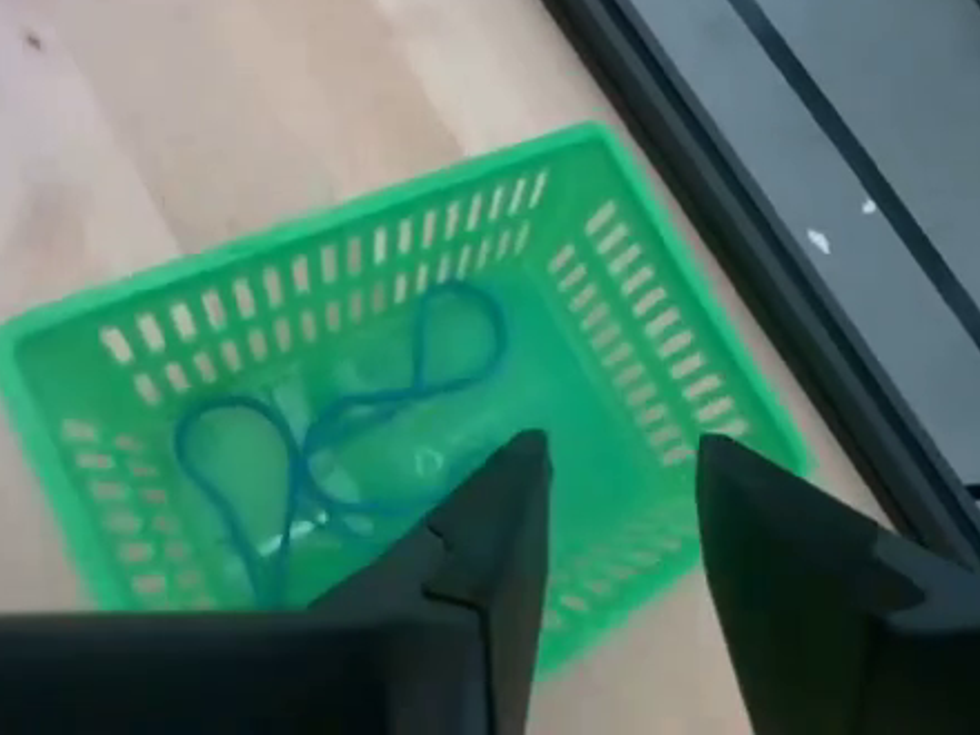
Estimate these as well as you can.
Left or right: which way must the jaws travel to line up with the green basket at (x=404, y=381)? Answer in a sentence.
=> To line up with the green basket at (x=404, y=381), the gripper must shift left.
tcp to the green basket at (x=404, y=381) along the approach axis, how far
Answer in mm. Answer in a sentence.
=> To be level with the green basket at (x=404, y=381), the gripper must still advance 100 millimeters.
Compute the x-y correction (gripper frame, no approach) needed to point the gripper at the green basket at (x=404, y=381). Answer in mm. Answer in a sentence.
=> The in-plane displacement from the gripper axis to the green basket at (x=404, y=381) amounts to 57 millimeters to the left and 32 millimeters down.
